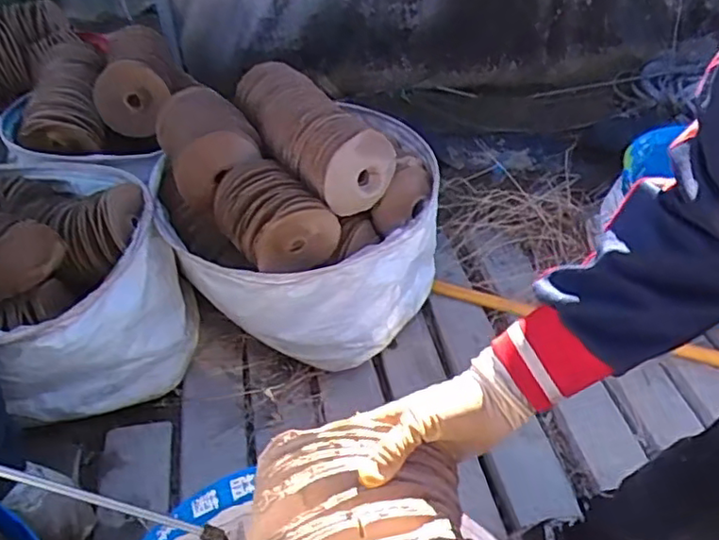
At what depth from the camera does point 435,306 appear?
1445 millimetres

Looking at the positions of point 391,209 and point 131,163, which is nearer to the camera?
point 391,209

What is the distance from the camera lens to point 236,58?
2.003 metres

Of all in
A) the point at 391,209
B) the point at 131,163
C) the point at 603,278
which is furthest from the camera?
the point at 131,163

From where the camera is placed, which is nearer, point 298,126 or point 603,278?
point 603,278

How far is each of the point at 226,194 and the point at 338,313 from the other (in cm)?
29.9

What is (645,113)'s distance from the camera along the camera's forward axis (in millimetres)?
2231

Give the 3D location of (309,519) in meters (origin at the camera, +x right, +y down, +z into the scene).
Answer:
(-0.032, 0.163, 0.416)

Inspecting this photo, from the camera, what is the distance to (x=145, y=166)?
4.496ft

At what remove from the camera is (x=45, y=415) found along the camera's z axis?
3.803 ft

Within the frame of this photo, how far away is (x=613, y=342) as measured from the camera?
0.436m

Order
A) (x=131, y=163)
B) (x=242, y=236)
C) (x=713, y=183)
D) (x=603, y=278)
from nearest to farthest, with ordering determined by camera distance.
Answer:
(x=713, y=183) → (x=603, y=278) → (x=242, y=236) → (x=131, y=163)

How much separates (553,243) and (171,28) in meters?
1.571

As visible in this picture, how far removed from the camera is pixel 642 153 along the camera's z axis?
1.548 meters

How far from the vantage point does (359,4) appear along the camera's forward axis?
204.7 centimetres

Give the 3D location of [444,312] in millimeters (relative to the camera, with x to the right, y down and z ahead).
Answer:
(193, 95, 1443)

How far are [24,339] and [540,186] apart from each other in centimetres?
138.5

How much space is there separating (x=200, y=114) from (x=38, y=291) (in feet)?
1.446

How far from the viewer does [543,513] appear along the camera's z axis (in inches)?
44.45

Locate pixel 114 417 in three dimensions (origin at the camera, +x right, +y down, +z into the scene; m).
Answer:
(-0.467, 0.282, 1.218)

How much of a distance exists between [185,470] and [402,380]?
45.5 centimetres

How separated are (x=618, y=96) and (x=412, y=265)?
144.7 centimetres
